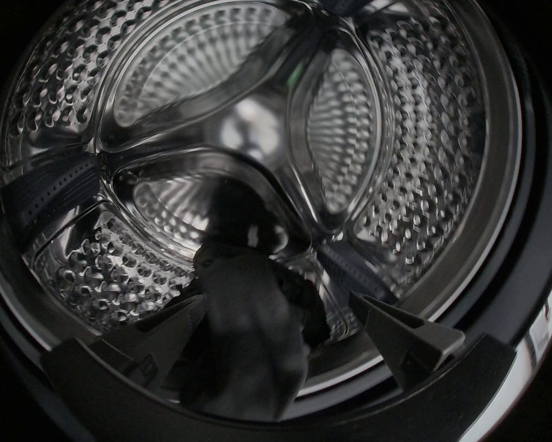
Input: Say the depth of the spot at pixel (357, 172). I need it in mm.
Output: 249 millimetres.
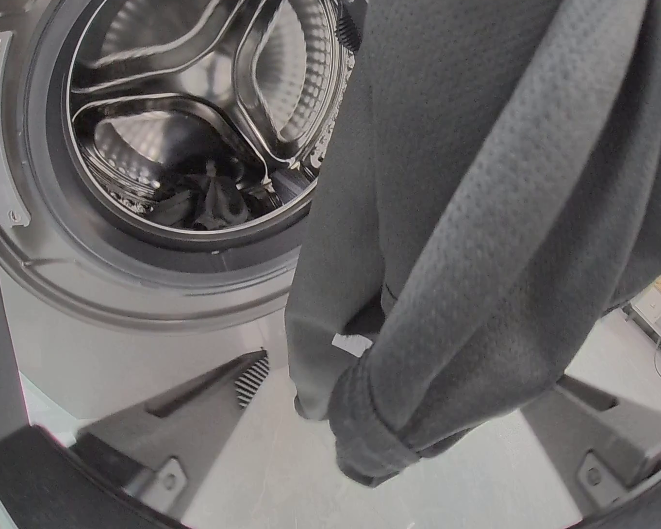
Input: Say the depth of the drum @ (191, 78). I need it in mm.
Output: 308 millimetres.
